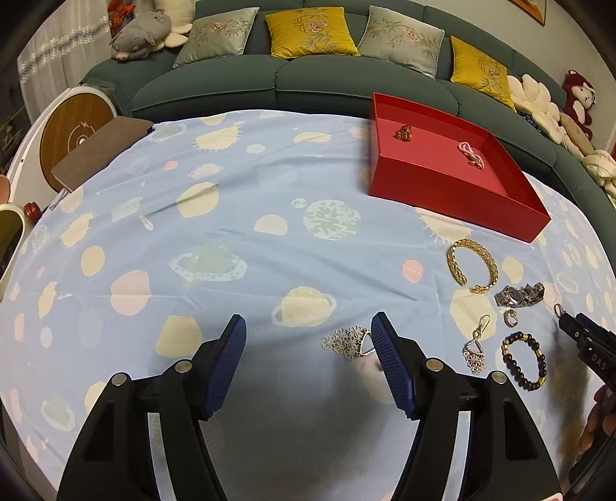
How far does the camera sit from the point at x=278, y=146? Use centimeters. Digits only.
28.4

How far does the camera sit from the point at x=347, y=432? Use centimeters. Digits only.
11.7

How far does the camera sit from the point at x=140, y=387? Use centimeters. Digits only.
6.3

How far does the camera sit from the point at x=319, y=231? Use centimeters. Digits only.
20.3

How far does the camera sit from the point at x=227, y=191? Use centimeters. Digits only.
22.9

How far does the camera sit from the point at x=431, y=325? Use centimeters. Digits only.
15.8

